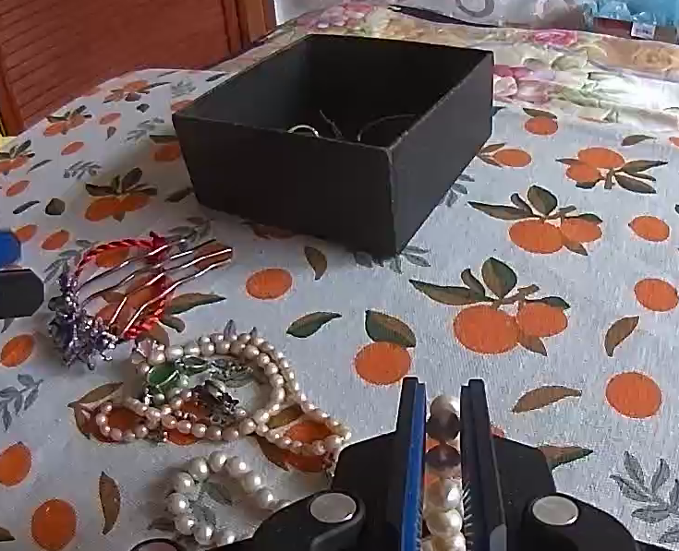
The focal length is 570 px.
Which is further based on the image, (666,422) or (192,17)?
(192,17)

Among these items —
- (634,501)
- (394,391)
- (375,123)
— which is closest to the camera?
(634,501)

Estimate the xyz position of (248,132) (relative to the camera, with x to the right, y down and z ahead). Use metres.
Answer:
(-0.042, -0.064, 0.252)

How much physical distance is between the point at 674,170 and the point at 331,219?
200 millimetres

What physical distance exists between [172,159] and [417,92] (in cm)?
16.5

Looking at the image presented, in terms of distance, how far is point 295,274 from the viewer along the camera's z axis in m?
0.26

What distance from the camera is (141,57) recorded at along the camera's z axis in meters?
1.14

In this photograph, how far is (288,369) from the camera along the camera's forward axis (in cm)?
21.2

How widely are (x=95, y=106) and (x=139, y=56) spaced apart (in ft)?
2.53

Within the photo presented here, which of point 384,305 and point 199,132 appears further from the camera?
point 199,132

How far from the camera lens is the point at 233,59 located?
1.22m

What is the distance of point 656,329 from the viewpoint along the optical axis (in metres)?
0.20

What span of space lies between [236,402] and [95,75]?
1.06 m

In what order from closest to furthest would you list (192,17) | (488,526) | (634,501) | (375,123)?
(488,526), (634,501), (375,123), (192,17)

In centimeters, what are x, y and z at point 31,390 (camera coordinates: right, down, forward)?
(-13.9, 5.1, 22.3)

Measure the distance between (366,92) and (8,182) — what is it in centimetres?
28.3

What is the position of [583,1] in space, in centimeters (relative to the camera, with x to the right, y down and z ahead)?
(85.1, -100.5, 175.6)

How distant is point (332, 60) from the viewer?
1.132 ft

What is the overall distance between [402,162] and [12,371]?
0.20 m

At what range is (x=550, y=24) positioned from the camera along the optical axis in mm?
1863

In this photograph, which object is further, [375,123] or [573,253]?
[375,123]

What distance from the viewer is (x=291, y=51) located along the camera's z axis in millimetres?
338

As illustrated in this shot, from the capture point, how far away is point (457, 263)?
248mm
